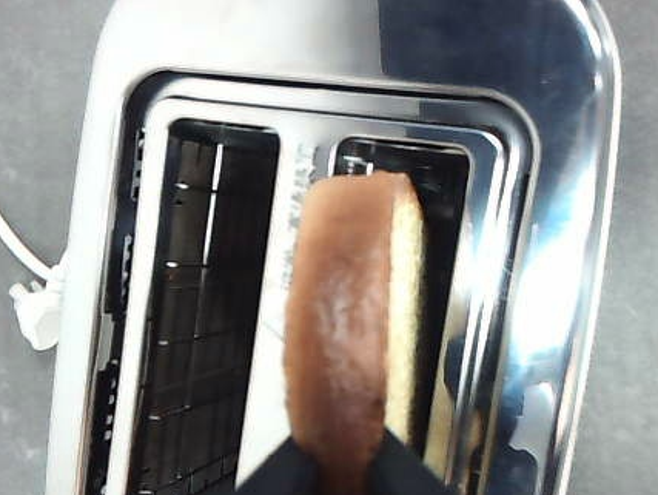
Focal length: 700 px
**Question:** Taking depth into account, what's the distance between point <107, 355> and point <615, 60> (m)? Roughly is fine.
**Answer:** 0.16 m

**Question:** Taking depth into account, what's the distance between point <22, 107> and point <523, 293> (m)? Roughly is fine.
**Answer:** 0.38 m

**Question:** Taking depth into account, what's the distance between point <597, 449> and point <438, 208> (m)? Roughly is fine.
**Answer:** 0.21 m

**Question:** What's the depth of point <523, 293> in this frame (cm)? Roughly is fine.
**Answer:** 17 cm

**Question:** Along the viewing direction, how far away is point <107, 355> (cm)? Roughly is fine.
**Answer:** 22 cm

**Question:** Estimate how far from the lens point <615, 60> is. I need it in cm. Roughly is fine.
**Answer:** 17 cm

